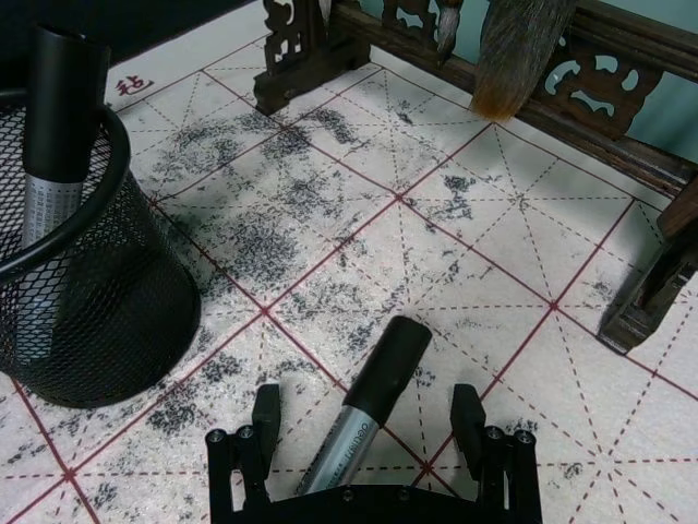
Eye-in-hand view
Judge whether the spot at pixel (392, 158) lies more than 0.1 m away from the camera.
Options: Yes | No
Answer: Yes
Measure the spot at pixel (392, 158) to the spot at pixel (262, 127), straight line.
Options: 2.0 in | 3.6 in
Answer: 3.6 in
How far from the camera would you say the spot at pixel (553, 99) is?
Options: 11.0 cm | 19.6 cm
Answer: 19.6 cm
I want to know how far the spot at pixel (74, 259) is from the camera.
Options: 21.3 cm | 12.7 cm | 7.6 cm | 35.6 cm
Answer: 12.7 cm
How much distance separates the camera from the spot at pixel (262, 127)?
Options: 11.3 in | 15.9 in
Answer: 11.3 in
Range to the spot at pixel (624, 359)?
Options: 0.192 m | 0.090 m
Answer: 0.192 m
